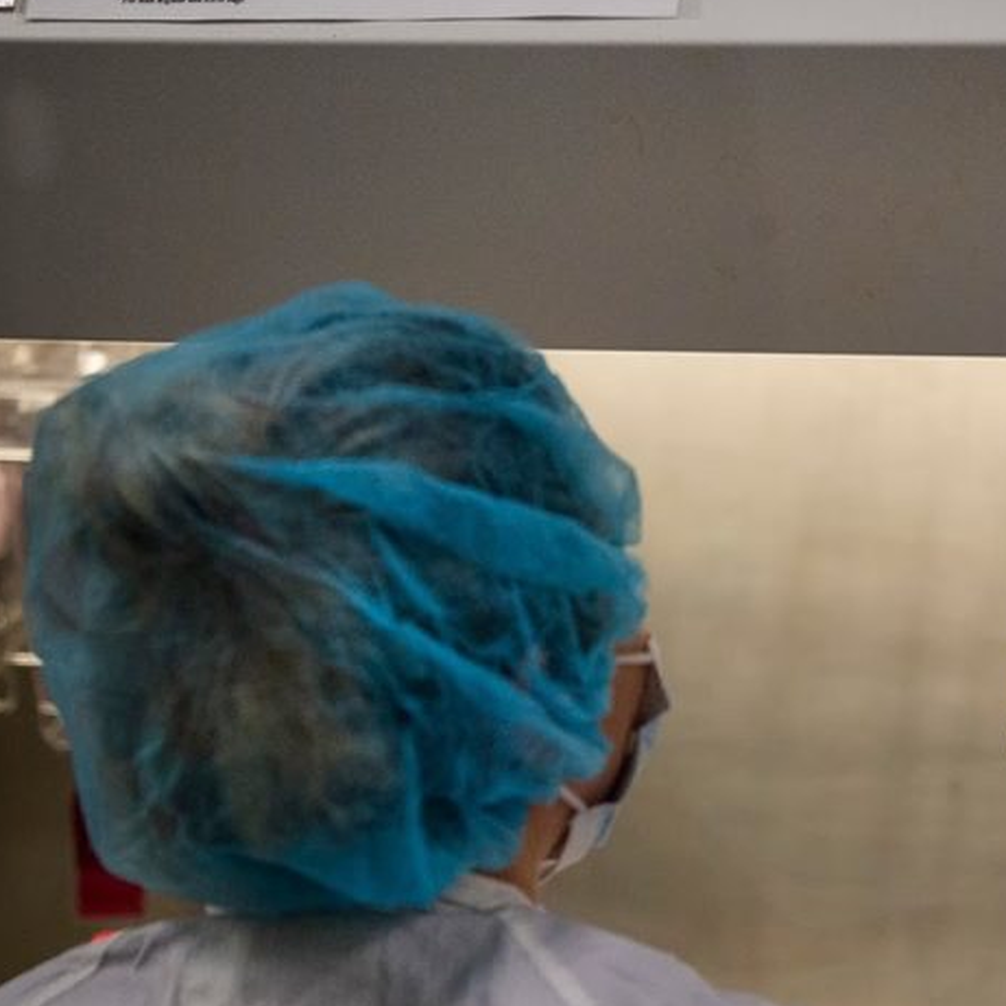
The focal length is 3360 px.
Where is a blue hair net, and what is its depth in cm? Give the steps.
Location: (328, 601)
Endpoints: (136, 880), (507, 334)
Size in the image = √((507 - 136)² + (880 - 334)²) = 660 px
Physical size ≈ 26.4 cm
Depth = focal length · physical size / size in the image = 3360 · 26.4 / 660 = 134.4 cm
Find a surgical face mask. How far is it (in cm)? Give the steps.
Location: (627, 771)
Endpoints: (544, 884), (660, 651)
Size in the image = √((660 - 544)² + (884 - 651)²) = 260 px
Physical size ≈ 11.7 cm
Depth = focal length · physical size / size in the image = 3360 · 11.7 / 260 = 151.2 cm
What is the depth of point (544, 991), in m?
1.35
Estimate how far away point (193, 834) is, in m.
1.35
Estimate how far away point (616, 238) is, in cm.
165.2
